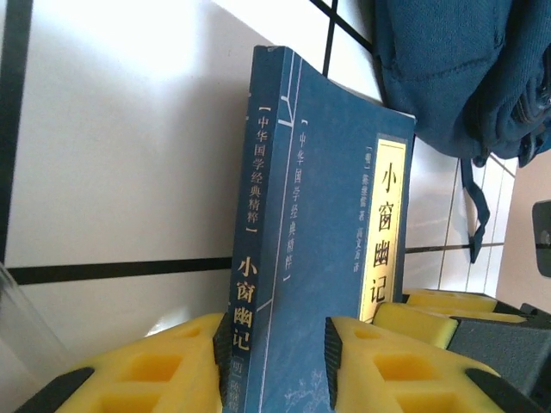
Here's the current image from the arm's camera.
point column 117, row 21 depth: 78 millimeters.
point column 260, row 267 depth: 90 millimeters.
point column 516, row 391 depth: 57 millimeters.
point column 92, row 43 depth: 75 millimeters.
